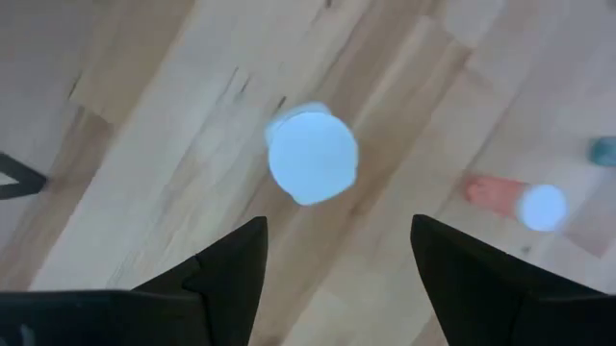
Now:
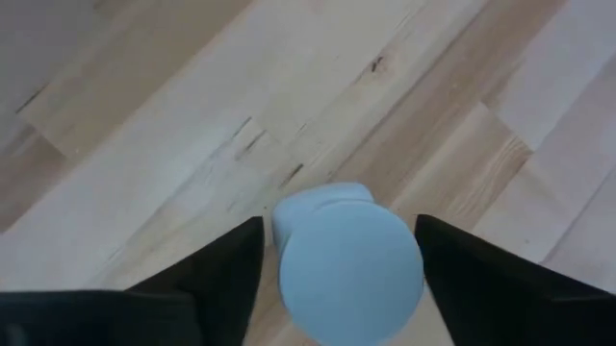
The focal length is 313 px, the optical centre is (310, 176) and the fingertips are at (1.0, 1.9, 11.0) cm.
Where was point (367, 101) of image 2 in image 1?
[328, 34]
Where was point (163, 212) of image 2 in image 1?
[190, 154]
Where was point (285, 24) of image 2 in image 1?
out of view
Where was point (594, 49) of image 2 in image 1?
out of view
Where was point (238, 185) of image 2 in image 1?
[240, 122]
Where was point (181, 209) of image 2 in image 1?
[202, 148]
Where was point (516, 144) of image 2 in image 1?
[457, 47]
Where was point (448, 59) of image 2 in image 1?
out of view
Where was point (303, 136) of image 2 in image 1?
[282, 74]
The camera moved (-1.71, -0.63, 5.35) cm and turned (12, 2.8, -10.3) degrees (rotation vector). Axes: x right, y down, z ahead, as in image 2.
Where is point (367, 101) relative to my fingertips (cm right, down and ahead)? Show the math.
Same point in image 1: (328, 34)
Lens distortion: small
With the camera's turn undone = (328, 34) rotated by (-12, -2.8, 10.3) degrees = (330, 111)
Disparity in x = 330 - 367 = -37 px
Pixels from centre = 330 - 310 = 20 px
Depth = (focal length * move right - pixels from centre * move ahead) / disparity = (313 * (-1.71) - 20 * 5.35) / (-37) = (-535.23 - 107) / (-37) = -642.23 / (-37) = 17.4 cm
Right of the camera = (x - centre x) * depth / focal length = (367 - 310) * 17.4 / 313 = 3.2 cm
Down from the camera = (y - centre y) * depth / focal length = (101 - 176) * 17.4 / 313 = -4.2 cm
From the fingertips = (right, down, depth) - fingertips = (3.2, -4.2, 17.4) - (1.0, 1.9, 11.0) = (2.2, -6.1, 6.4) cm
Would closing now pinch that exact spot? no
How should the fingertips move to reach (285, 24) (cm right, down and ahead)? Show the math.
Same point in image 1: out of view, so can't triangulate
Depth by eye ~ 17.1 cm
Right of the camera = (x - centre x) * depth / focal length = (285 - 310) * 17.1 / 313 = -1.4 cm
Down from the camera = (y - centre y) * depth / focal length = (24 - 176) * 17.1 / 313 = -8.3 cm
From the fingertips = (right, down, depth) - fingertips = (-1.4, -8.3, 17.1) - (1.0, 1.9, 11.0) = (-2.4, -10.2, 6.1) cm
Would closing now pinch that exact spot? no
